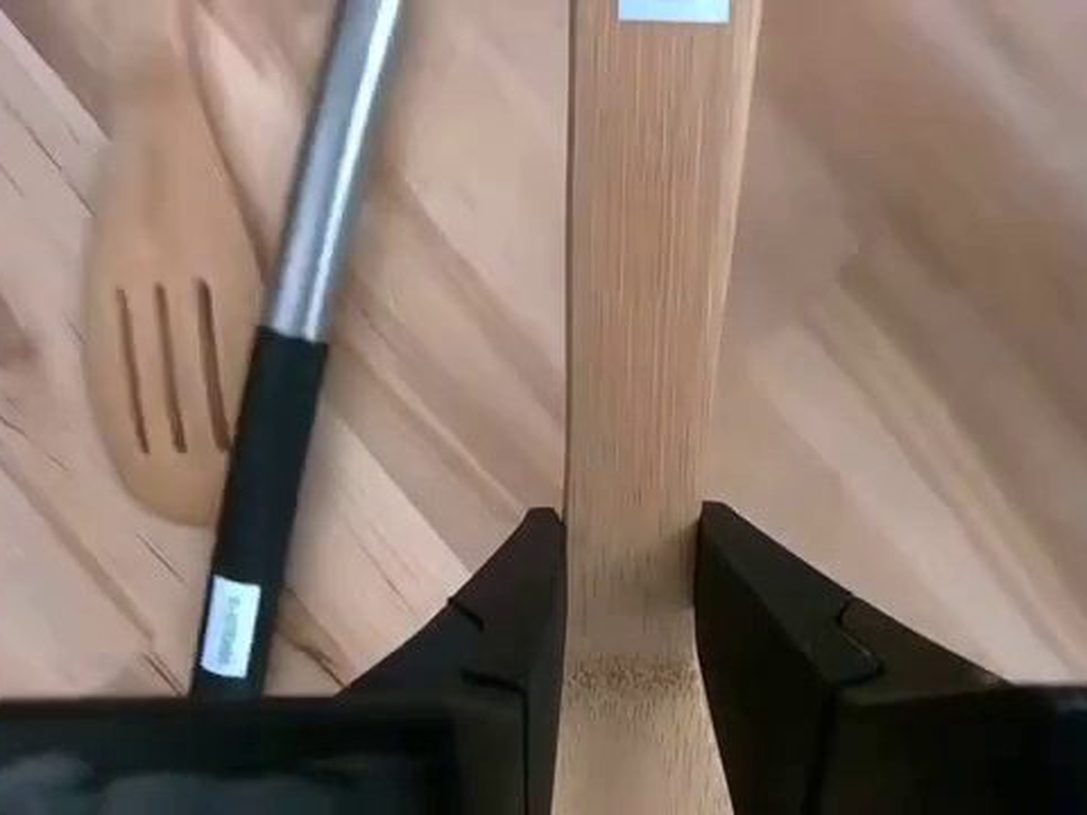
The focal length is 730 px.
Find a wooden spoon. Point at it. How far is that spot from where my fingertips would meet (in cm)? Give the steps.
Where the fingertips would meet: at (634, 534), depth ≈ 10.9 cm
Wooden spoon: at (175, 290), depth ≈ 19.3 cm
Forward = object depth − fingertip depth = 19.3 − 10.9 = 8.4 cm
Right of the fingertips ≈ -11.4 cm
Down from the fingertips ≈ -5.0 cm
Straight-line distance = √(forward² + right² + down²) = √(8.4² + (-11.4)² + (-5.0)²) = 15.0 cm
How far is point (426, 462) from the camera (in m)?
0.195
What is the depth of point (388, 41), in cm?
17.7
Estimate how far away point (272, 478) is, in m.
0.187
